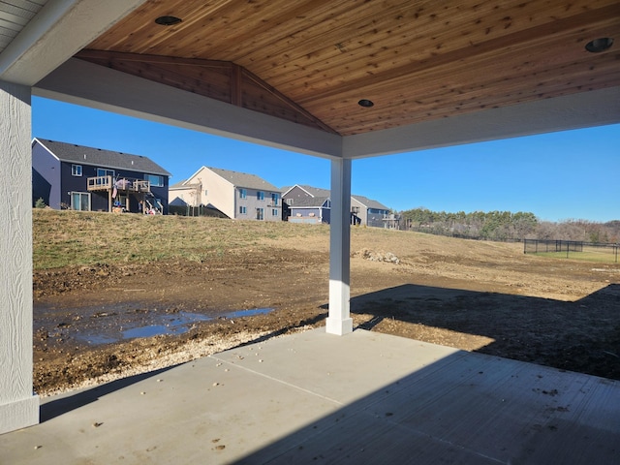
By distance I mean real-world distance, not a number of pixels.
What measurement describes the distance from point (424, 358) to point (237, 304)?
539cm

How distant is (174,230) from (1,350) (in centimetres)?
1706

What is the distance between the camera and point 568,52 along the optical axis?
124 inches

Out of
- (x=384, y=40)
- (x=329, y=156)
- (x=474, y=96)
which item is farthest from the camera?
(x=329, y=156)

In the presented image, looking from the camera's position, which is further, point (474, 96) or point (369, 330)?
point (369, 330)

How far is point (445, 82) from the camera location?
12.6ft

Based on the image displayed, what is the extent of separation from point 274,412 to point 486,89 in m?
3.57

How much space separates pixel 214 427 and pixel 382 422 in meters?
1.31

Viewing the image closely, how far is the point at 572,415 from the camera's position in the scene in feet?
10.9

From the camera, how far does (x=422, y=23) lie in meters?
3.05

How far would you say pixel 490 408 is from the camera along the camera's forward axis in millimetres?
3430

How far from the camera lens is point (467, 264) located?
1970 cm

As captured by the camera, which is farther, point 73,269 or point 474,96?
point 73,269

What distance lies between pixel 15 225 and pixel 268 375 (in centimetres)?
264

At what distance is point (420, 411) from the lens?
132 inches

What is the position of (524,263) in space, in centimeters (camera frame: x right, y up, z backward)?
(1138, -167, -2100)

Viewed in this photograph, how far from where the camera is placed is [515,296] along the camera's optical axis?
1065 cm

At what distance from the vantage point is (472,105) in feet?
13.8

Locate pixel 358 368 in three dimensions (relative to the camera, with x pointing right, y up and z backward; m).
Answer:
(0.54, -1.51, -4.40)

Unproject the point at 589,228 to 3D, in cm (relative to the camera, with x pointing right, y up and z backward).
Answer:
(2813, 44, -3988)

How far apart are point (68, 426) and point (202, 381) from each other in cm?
124

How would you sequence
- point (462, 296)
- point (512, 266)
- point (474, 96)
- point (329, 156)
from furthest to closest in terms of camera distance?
point (512, 266) > point (462, 296) > point (329, 156) > point (474, 96)

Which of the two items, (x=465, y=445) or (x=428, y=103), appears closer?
(x=465, y=445)
